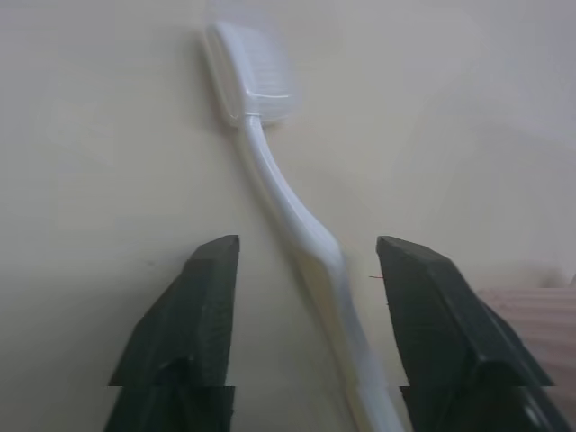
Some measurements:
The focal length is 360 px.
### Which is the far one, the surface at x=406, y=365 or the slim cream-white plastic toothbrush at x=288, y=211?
the slim cream-white plastic toothbrush at x=288, y=211

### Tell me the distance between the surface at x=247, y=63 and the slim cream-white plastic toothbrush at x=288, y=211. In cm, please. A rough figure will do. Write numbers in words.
five centimetres

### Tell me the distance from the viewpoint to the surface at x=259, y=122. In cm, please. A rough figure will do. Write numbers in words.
eleven centimetres

